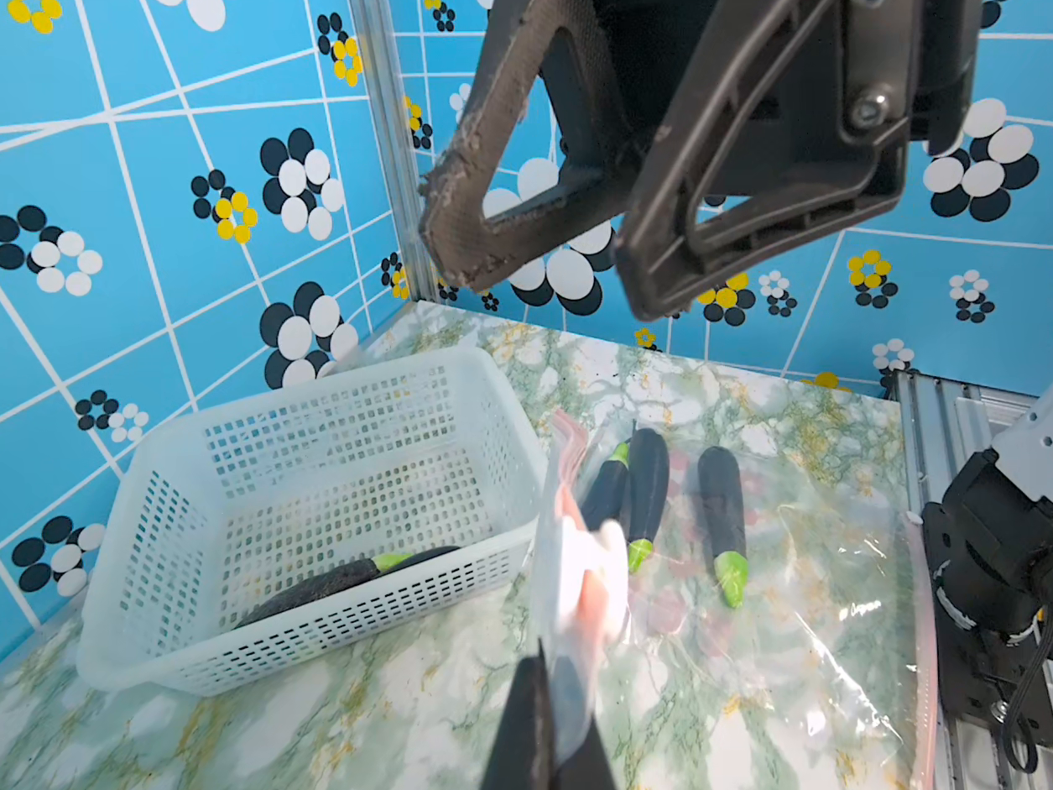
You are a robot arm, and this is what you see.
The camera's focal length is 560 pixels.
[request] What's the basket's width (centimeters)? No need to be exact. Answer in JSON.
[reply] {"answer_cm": 26}
